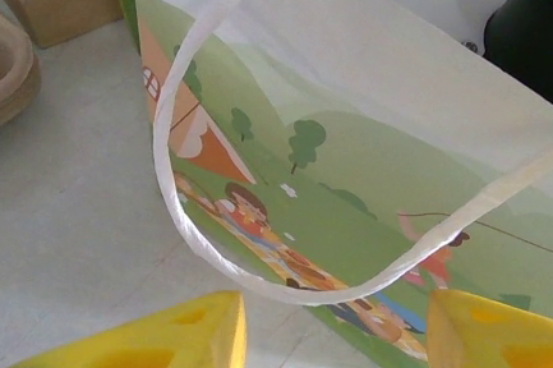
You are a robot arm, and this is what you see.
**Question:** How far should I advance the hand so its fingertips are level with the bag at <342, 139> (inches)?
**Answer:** 2.7 inches

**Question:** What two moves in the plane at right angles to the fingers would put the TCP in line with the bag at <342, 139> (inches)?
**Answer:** 0.1 inches right; 0.1 inches up

